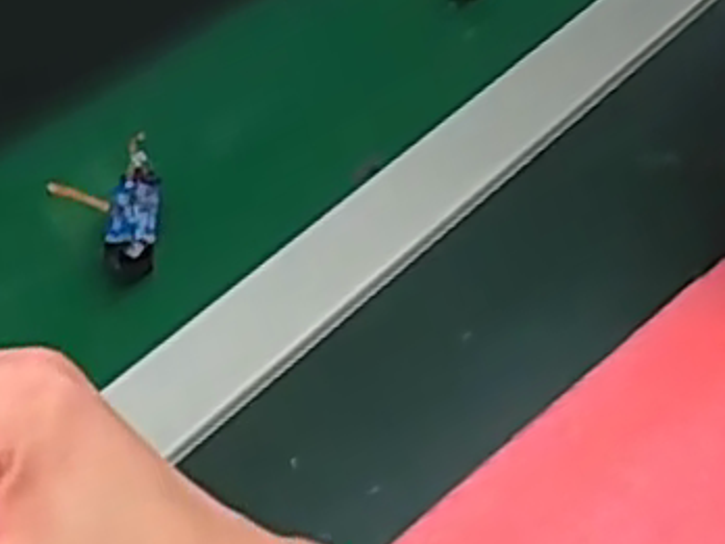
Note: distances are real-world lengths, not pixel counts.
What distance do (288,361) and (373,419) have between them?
0.136 feet

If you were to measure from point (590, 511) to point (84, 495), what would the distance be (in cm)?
23.0

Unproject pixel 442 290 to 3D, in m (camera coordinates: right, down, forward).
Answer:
(0.031, 0.007, 0.518)

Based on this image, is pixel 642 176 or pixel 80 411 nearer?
pixel 80 411

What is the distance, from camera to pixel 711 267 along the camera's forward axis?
532 millimetres

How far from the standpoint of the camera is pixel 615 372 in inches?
18.93

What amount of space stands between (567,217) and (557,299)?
0.048 meters

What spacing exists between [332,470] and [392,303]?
0.271ft

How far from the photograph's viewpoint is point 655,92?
1.987 ft

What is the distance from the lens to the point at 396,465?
1.504 ft

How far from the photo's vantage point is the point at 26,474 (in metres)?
0.251

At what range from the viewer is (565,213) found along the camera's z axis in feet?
1.796

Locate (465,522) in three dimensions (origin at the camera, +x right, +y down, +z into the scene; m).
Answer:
(0.034, 0.082, 0.430)

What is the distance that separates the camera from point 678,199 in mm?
556

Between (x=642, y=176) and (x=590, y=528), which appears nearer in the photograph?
(x=590, y=528)

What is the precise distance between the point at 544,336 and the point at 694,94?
16.3 cm

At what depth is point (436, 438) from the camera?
1.523 ft

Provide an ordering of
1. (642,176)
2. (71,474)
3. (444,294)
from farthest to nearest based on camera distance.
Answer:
(642,176) → (444,294) → (71,474)

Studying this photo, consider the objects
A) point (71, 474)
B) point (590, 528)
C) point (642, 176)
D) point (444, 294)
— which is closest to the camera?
point (71, 474)

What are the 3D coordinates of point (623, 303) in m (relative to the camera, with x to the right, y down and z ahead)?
(0.100, 0.012, 0.508)

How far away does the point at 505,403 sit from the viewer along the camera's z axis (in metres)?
0.474

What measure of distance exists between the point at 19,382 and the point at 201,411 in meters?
0.220

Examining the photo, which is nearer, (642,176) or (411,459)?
(411,459)
